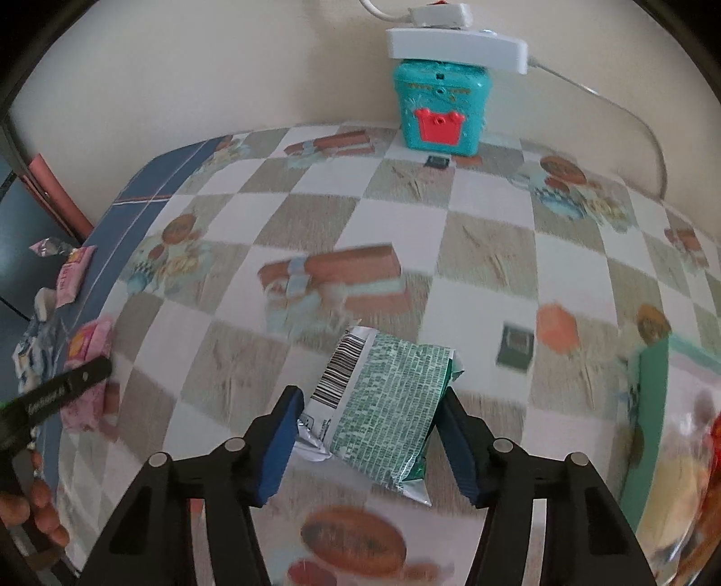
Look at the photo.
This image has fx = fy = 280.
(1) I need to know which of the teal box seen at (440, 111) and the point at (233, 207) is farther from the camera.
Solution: The point at (233, 207).
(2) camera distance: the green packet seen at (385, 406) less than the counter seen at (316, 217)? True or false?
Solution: True.
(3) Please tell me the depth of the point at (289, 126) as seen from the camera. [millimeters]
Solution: 285 mm.
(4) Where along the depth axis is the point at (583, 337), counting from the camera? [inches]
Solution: 5.1 in.
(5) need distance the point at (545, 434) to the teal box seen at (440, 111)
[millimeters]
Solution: 241 mm.
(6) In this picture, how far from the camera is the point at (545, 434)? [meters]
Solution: 0.111 m.
